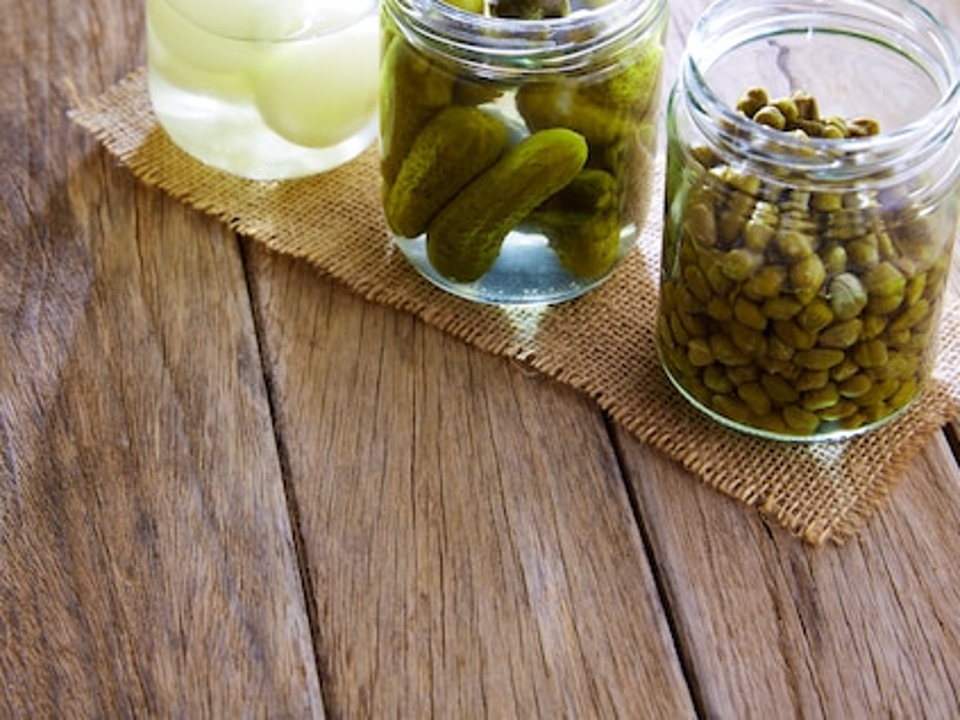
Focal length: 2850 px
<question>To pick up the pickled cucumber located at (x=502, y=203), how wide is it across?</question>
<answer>1.5 cm</answer>
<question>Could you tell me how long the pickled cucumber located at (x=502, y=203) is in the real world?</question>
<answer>4.9 cm</answer>
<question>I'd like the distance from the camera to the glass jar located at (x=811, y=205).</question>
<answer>67.7 cm</answer>
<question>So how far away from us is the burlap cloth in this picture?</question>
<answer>74.7 cm</answer>
